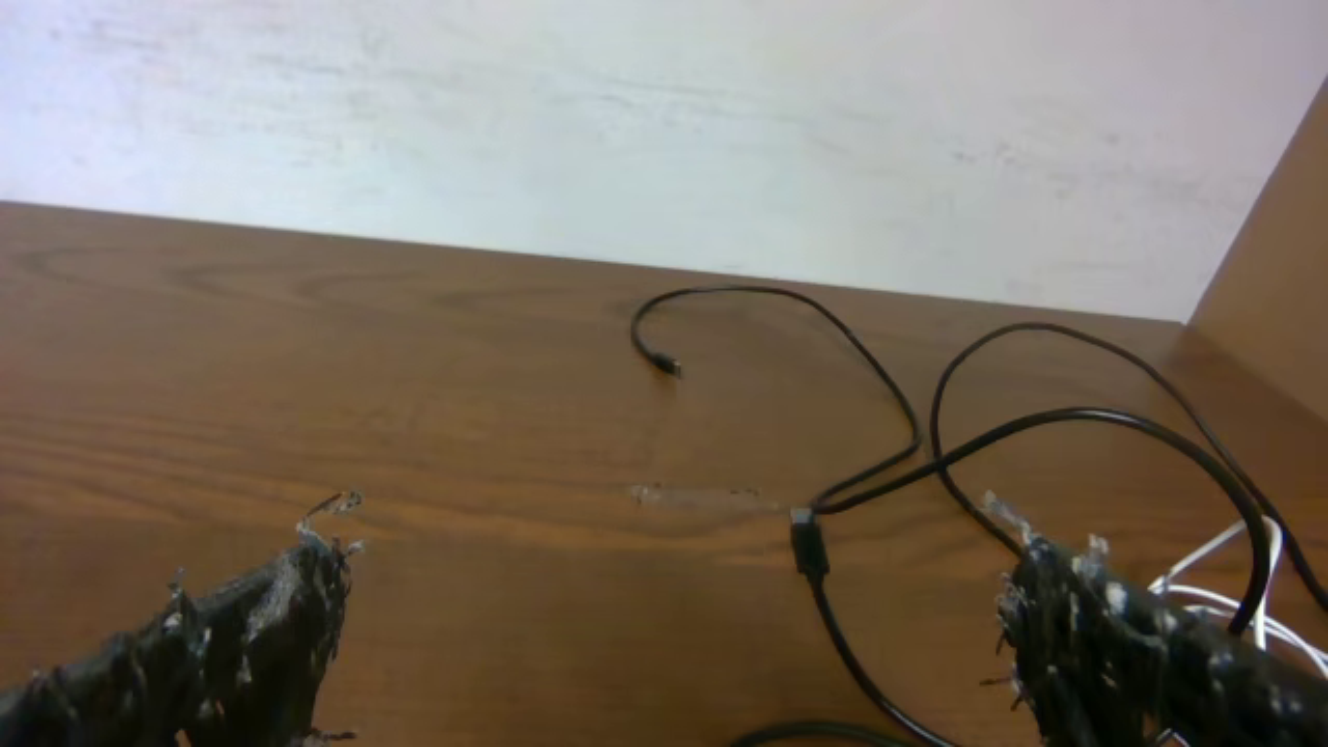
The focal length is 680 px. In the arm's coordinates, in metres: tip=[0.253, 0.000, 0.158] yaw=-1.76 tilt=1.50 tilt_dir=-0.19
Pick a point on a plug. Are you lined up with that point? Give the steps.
Plug: at (806, 538)
Going straight down, the gripper lands: below the image
Error right in the image: about 0.086 m
Error up in the image: about 0.192 m
Image right, in the arm's axes = (cos(yaw), sin(yaw)) = (cos(-1.76), sin(-1.76)) = (-0.188, -0.982)
Image up, in the arm's axes = (-sin(yaw), cos(yaw)) = (0.982, -0.188)
Move = error right * image right + error up * image up = 0.086 * (-0.188, -0.982) + 0.192 * (0.982, -0.188) = (0.172, -0.121) m
New position = tip + move = (0.253, 0.000) + (0.172, -0.121) = (0.425, -0.121) m
Distance to move = sqrt(0.172^2 + (-0.121)^2) = 0.210 m
Lined up (within 0.02 m)? 0.210 >= 0.02, so no
